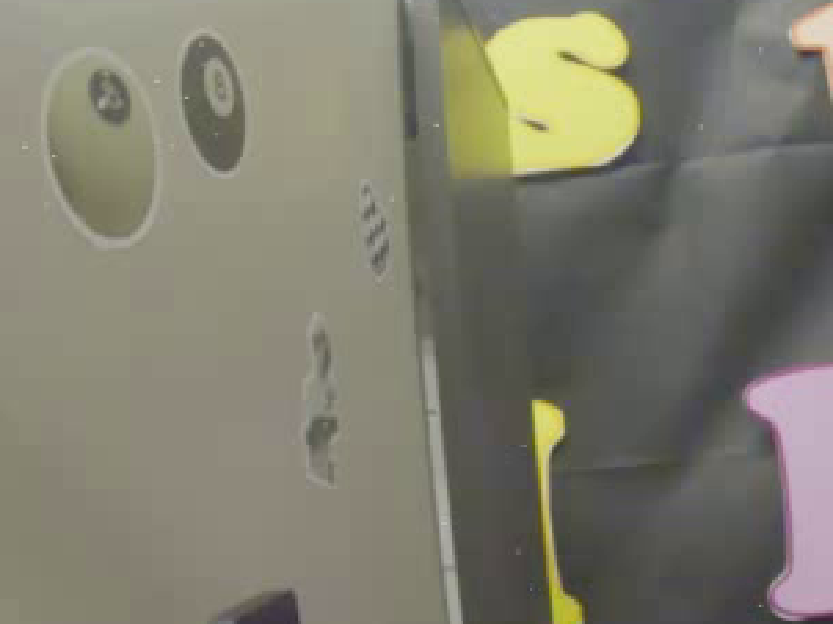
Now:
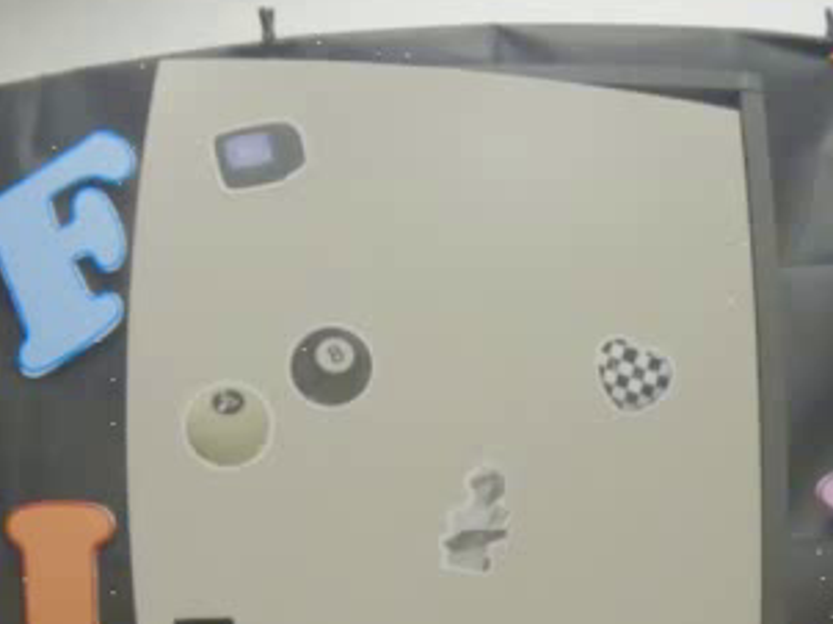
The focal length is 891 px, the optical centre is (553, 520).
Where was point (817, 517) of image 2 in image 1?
[748, 429]
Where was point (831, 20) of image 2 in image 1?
out of view
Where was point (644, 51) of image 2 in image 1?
out of view
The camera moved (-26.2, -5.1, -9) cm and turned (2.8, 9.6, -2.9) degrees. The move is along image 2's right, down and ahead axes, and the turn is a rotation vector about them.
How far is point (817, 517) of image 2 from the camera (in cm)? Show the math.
Match in image 1: (748, 429)
Lens distortion: too large to triangulate
Depth by eye ≈ 103.9 cm
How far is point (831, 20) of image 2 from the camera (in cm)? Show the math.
Match in image 1: out of view, so can't triangulate
Depth by eye ≈ 100.7 cm
